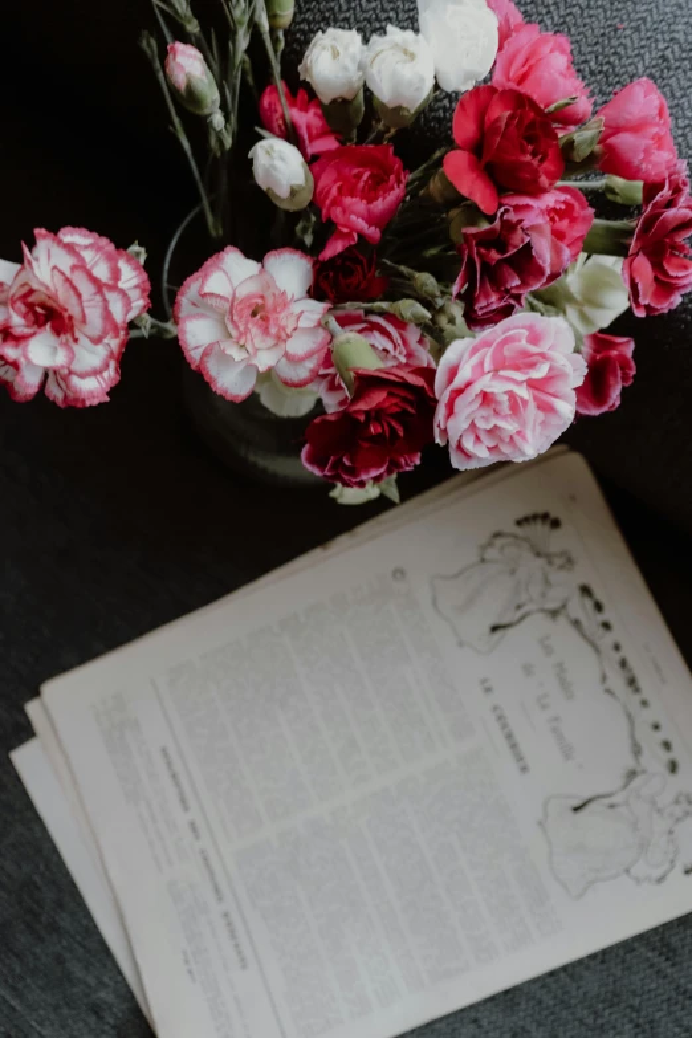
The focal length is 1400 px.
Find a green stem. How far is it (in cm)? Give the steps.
Pixel: (179, 129)
Opposite edges: (145, 33), (216, 235)
Span in pixels = √((216 − 145)² + (235 − 33)²) = 214 px
Physical span ≈ 8.3 cm
Depth = focal length × physical span ÷ span in pixels = 1400 × 8.3 ÷ 214 = 54.3 cm
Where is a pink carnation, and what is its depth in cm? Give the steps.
Pixel: (508, 391)
Opposite edges: (450, 455), (569, 326)
Span in pixels = √((569 − 450)² + (455 − 326)²) = 176 px
Physical span ≈ 5.8 cm
Depth = focal length × physical span ÷ span in pixels = 1400 × 5.8 ÷ 176 = 46.1 cm
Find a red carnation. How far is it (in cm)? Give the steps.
Pixel: (520, 252)
Opposite edges: (464, 306), (581, 192)
Span in pixels = √((581 − 464)² + (306 − 192)²) = 163 px
Physical span ≈ 5.3 cm
Depth = focal length × physical span ÷ span in pixels = 1400 × 5.3 ÷ 163 = 45.5 cm
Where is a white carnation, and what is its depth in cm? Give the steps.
Pixel: (399, 69)
Opposite edges: (387, 25), (412, 110)
Span in pixels = √((412 − 387)² + (110 − 25)²) = 89 px
Physical span ≈ 2.9 cm
Depth = focal length × physical span ÷ span in pixels = 1400 × 2.9 ÷ 89 = 45.6 cm
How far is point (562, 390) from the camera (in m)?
0.462
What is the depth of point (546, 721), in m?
0.732
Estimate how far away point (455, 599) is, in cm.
73.9
